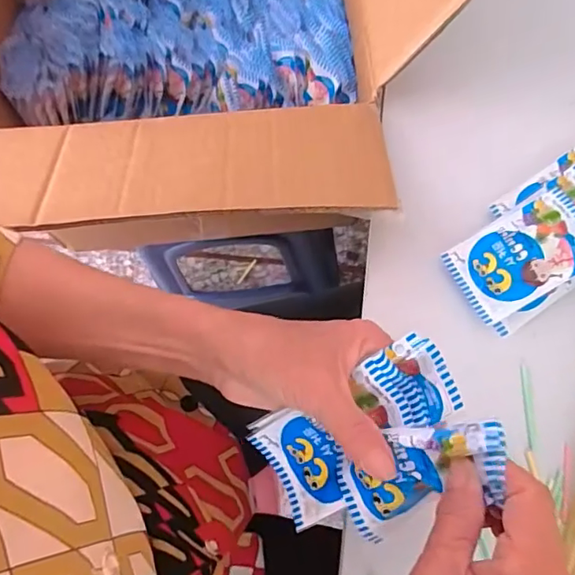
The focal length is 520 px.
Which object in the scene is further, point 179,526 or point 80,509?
point 179,526

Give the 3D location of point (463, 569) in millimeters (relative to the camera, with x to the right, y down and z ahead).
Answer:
(76, 122, 219)

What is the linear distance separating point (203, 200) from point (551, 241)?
0.257 metres

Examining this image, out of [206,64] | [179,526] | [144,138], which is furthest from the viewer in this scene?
[206,64]

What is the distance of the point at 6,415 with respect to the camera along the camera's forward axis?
0.748 ft

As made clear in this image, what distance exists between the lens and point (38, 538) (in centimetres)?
21.7

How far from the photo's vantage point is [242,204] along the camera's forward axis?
36.8cm

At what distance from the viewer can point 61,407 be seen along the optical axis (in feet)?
0.829

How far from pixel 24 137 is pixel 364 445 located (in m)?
0.377

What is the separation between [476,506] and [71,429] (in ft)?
0.639

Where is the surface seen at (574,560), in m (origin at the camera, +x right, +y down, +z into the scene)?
(0.188, 0.179, 0.327)

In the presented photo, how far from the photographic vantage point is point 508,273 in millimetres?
385

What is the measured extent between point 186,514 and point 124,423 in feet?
0.261

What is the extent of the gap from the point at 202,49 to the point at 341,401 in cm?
50.0

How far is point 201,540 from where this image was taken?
36.9 cm

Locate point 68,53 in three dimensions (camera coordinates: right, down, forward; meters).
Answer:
(-0.243, -0.261, 0.606)

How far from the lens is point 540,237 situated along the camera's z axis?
0.383m

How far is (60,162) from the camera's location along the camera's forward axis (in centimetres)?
41.7

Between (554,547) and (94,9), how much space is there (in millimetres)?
701

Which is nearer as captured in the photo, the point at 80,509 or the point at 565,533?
the point at 80,509

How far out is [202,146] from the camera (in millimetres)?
411

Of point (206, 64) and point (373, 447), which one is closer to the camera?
point (373, 447)

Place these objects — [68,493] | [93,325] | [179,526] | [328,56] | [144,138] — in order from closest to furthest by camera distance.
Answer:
[68,493], [93,325], [179,526], [144,138], [328,56]
